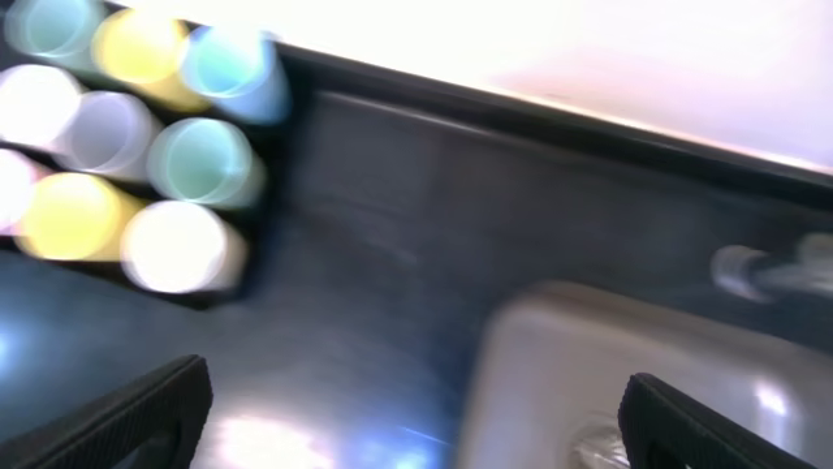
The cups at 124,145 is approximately 7 centimeters in width.
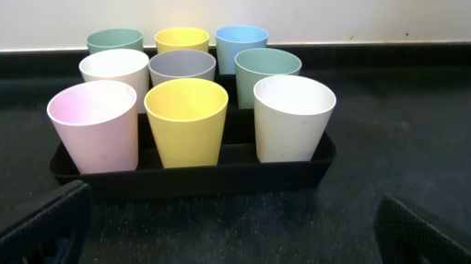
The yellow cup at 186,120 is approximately 6 centimeters in width.
